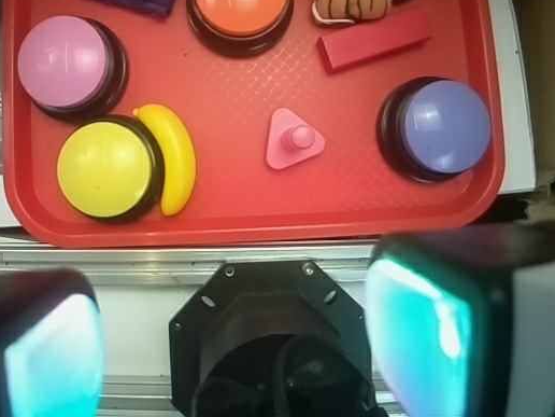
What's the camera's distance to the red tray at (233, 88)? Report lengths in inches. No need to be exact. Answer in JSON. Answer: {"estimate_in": 12}
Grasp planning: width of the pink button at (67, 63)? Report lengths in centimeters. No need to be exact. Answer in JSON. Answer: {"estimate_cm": 7}
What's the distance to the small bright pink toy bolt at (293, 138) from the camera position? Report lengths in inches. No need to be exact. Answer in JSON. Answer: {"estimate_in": 9}
